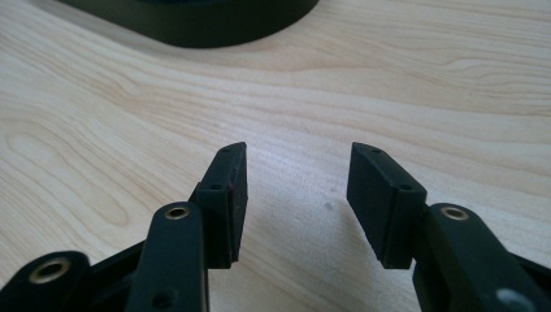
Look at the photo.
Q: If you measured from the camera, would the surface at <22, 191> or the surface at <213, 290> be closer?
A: the surface at <213, 290>
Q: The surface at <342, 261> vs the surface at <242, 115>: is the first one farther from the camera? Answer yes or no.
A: no
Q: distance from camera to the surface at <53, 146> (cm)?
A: 15.3cm
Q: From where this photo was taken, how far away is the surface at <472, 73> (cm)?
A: 14.7cm
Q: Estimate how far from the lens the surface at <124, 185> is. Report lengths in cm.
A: 13.5cm
